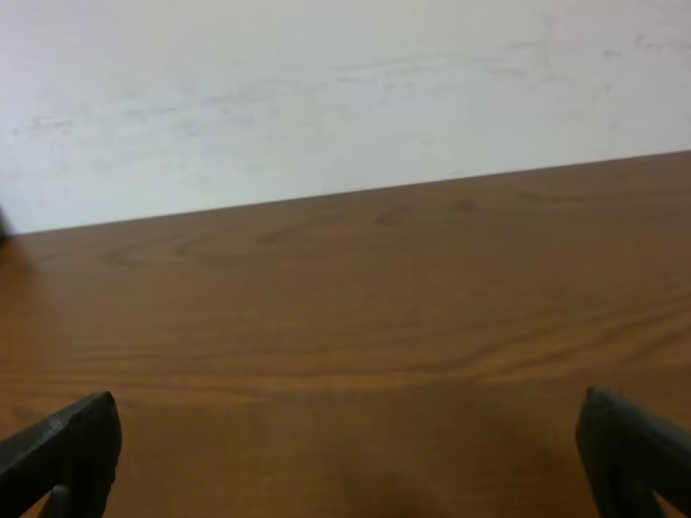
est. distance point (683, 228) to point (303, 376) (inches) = 14.5
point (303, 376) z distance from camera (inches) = 13.4
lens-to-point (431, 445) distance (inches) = 10.8
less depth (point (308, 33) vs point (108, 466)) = point (108, 466)
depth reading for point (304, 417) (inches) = 12.1
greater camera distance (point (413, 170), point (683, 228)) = point (413, 170)
